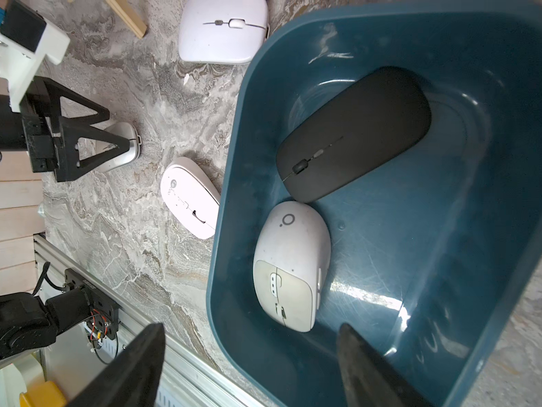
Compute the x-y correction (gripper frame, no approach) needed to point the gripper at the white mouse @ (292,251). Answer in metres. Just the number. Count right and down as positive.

(0.033, 0.029)

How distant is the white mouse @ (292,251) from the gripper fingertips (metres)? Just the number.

0.099

